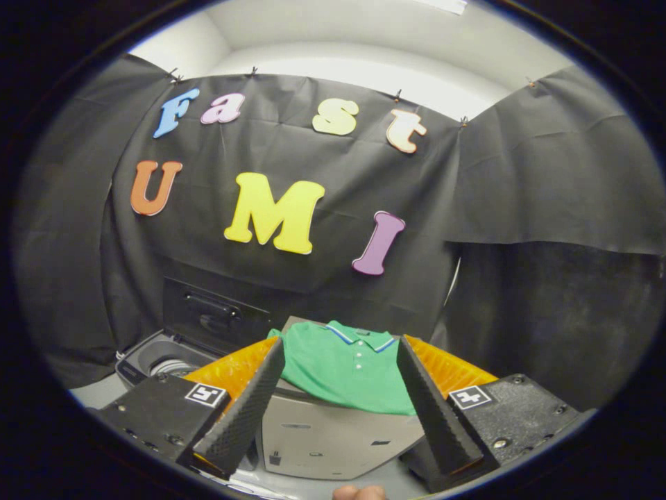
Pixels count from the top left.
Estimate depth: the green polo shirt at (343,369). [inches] Maybe 14.4 inches.
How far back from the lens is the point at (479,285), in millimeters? Looks like 724 millimeters.
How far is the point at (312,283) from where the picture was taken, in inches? Looks like 35.6 inches.
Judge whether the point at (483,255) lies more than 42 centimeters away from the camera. yep
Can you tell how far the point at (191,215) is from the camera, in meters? About 0.839 meters from the camera.
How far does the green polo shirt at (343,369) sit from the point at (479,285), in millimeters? Roughly 662 millimeters.
